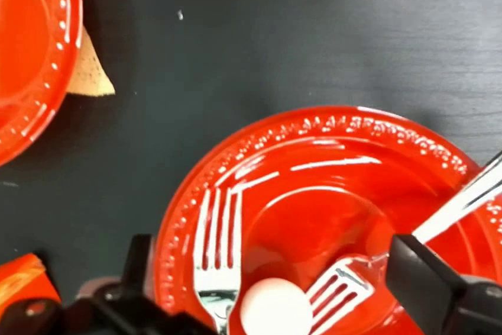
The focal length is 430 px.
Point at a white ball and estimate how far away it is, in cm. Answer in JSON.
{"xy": [277, 311], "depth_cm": 24.2}
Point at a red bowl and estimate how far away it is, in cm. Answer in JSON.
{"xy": [314, 224], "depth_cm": 25.1}
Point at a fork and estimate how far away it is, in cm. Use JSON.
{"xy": [462, 204], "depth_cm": 17.7}
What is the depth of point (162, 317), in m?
0.10
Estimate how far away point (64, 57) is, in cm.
21.8
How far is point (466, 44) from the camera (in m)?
0.23
